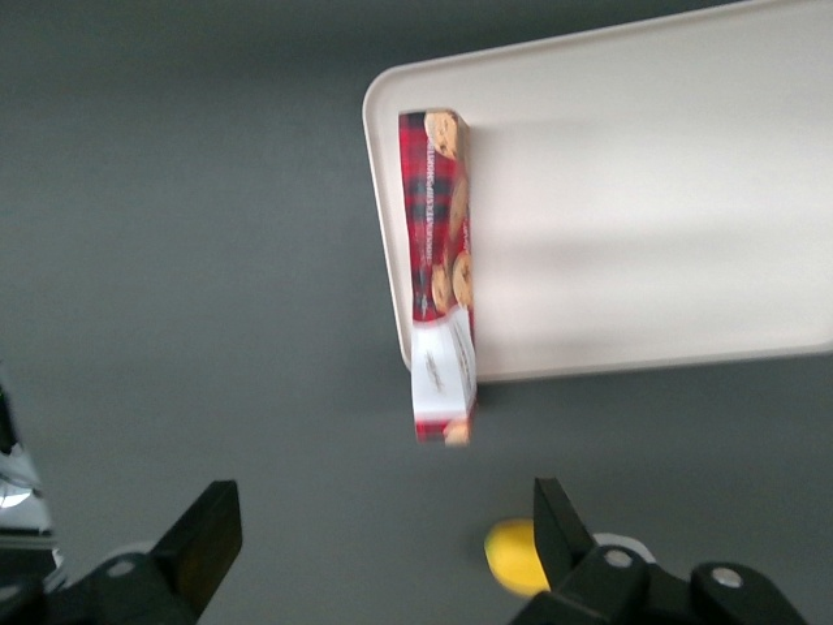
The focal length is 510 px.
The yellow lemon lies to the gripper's right.
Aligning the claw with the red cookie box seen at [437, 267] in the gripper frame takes 25 mm right and 58 mm up.
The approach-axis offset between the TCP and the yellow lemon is 246 mm.
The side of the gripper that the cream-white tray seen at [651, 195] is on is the right.
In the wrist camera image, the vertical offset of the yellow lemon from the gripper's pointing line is 196 mm down.
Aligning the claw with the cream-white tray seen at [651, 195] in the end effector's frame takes 182 mm right and 107 mm up.
